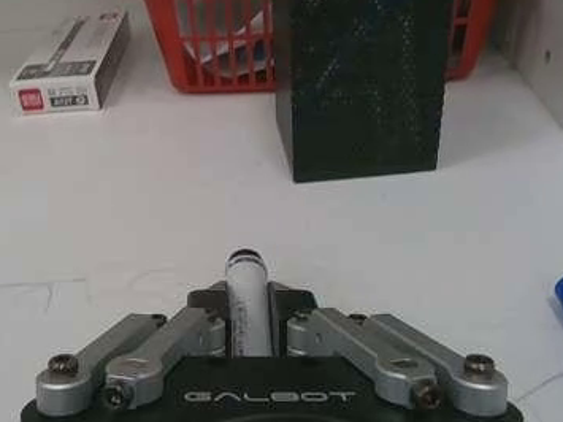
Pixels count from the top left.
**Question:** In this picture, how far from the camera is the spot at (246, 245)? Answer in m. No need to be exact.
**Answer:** 0.27 m

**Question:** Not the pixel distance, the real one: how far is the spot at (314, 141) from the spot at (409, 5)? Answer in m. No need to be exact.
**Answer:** 0.07 m

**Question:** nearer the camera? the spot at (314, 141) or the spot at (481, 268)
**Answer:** the spot at (481, 268)

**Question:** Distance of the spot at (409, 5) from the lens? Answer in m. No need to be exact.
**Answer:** 0.27 m

